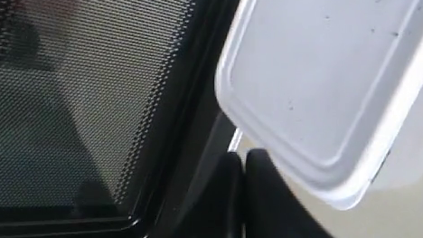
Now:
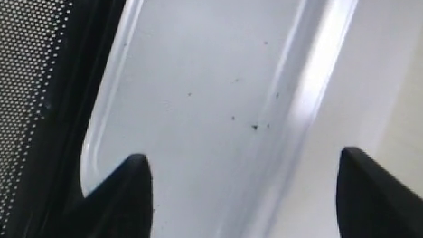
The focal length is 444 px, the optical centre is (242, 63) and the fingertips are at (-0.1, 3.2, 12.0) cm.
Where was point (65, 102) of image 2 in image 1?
[197, 41]
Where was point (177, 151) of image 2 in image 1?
[314, 62]
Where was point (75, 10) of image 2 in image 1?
out of view
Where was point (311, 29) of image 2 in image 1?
out of view
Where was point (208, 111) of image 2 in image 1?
[348, 28]
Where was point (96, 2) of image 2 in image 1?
out of view
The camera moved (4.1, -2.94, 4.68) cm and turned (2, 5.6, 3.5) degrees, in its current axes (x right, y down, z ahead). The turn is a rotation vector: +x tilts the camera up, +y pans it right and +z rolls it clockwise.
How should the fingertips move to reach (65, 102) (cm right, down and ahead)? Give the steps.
In image 1: (197, 41)
Lens distortion: small
With the camera's turn undone = (197, 41) rotated by (-2, -5.6, -3.5) degrees = (152, 60)
Parallax in x = 152 − 65 = 87 px
Pixels from centre = 152 − 242 = -90 px
Depth = (focal length × move right − pixels from centre × move ahead) / parallax = (444 × 4.1 − (-90) × 4.68) / 87 = (1820.4 − (-421.2)) / 87 = 2241.6 / 87 = 25.8 cm
Right of the camera = (x − centre x) × depth / focal length = (65 − 242) × 25.8 / 444 = -10.3 cm
Down from the camera = (y − centre y) × depth / focal length = (102 − 63) × 25.8 / 444 = 2.3 cm
Offset = (right, down, depth) − fingertips = (-10.3, 2.3, 25.8) − (-0.1, 3.2, 12.0) = (-10.2, -0.9, 13.8) cm
Between the fingers? no
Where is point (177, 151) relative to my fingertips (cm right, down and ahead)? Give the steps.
In image 1: (314, 62)
Lens distortion: small
With the camera's turn undone = (314, 62) rotated by (-2, -5.6, -3.5) degrees = (270, 74)
Parallax in x = 270 − 177 = 93 px
Pixels from centre = 270 − 242 = 28 px
Depth = (focal length × move right − pixels from centre × move ahead) / parallax = (444 × 4.1 − 28 × 4.68) / 93 = (1820.4 − 131.04) / 93 = 1689.36 / 93 = 18.2 cm
Right of the camera = (x − centre x) × depth / focal length = (177 − 242) × 18.2 / 444 = -2.7 cm
Down from the camera = (y − centre y) × depth / focal length = (151 − 63) × 18.2 / 444 = 3.6 cm
Offset = (right, down, depth) − fingertips = (-2.7, 3.6, 18.2) − (-0.1, 3.2, 12.0) = (-2.6, 0.4, 6.2) cm
Between the fingers? no
